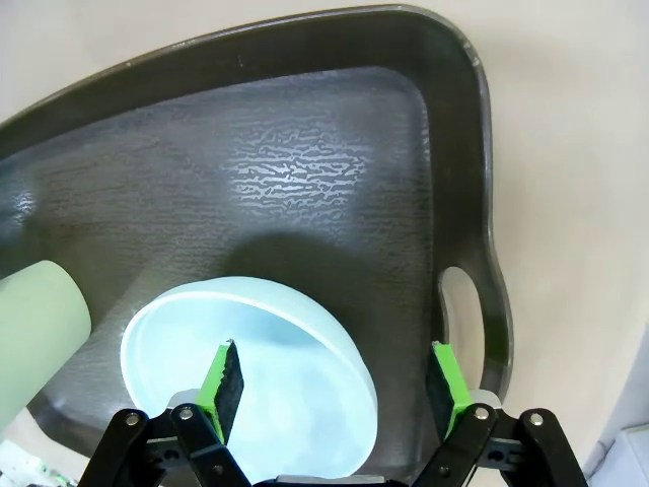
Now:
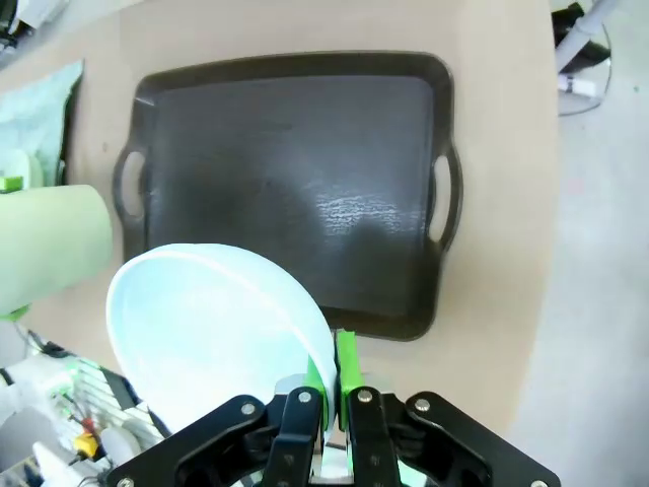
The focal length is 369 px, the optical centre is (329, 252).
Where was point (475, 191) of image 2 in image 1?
[525, 311]
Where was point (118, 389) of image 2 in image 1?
hidden
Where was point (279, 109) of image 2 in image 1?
[102, 188]
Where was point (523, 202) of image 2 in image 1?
[608, 313]
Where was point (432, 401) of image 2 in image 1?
on the gripper
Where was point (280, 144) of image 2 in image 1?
[125, 257]
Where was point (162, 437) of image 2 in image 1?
out of view
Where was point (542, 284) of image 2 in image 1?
[609, 413]
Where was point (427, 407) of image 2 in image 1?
on the gripper
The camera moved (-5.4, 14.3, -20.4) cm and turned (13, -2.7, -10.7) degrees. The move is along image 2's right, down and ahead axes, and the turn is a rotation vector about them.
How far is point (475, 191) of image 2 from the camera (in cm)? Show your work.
In image 1: (525, 311)
Lens distortion: too large to triangulate
Estimated depth ≈ 34.9 cm
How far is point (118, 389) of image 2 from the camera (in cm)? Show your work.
In image 1: hidden, so can't triangulate
Estimated depth ≈ 69.1 cm
